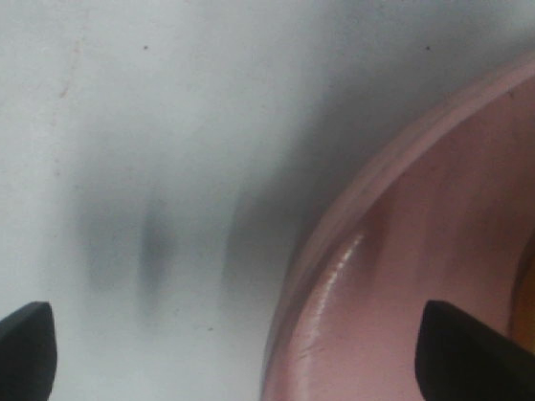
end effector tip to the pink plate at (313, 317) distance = 3.8 centimeters
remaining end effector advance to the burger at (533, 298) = 2.3 centimeters
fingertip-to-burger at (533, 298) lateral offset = 9.0 centimeters right
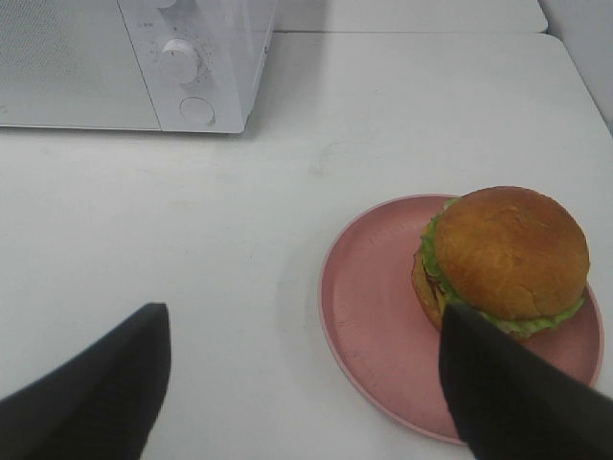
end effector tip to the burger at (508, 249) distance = 23.4 centimeters
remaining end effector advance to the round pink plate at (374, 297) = 24.4 centimeters
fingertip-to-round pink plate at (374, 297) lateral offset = 6.1 centimeters right
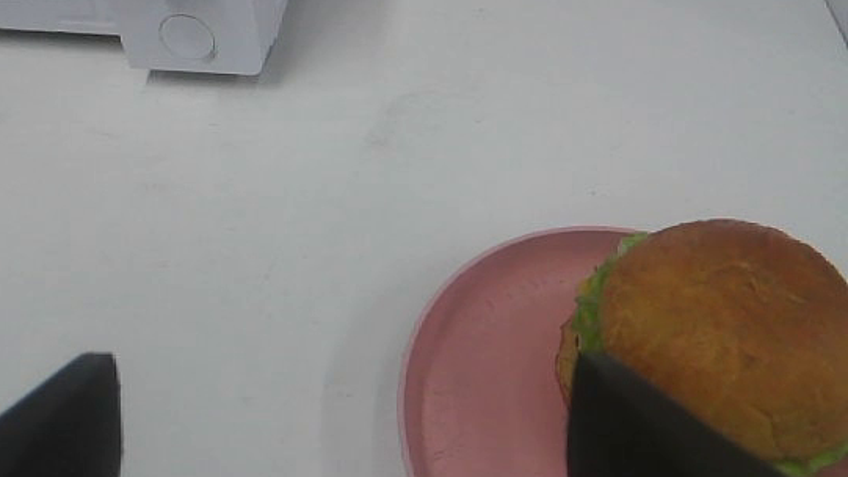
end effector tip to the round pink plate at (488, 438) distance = 26.8 centimeters
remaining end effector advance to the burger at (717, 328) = 14.9 centimeters
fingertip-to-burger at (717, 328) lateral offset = 13.8 centimeters right
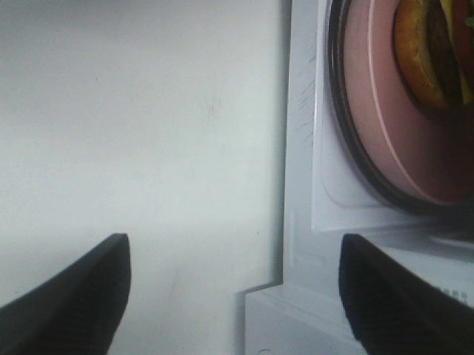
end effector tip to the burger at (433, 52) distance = 23.1 centimeters
